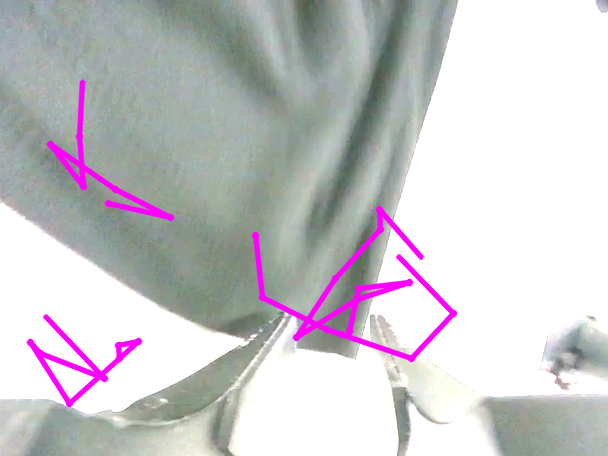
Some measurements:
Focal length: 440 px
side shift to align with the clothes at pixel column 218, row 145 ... Left 4.0 cm
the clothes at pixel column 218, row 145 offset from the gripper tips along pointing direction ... 5.3 cm
